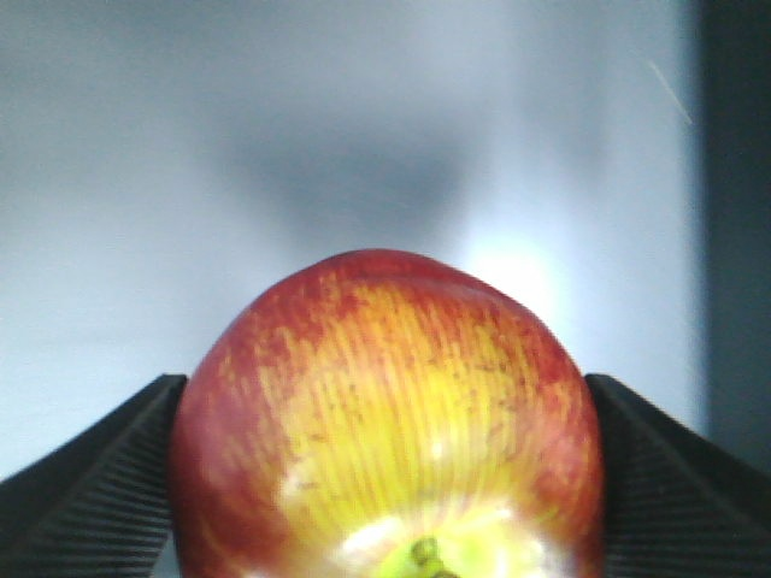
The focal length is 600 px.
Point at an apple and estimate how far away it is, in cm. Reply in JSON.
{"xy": [387, 422], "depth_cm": 8.3}
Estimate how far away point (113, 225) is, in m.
0.207
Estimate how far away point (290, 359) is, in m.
0.089
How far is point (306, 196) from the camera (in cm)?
20.8
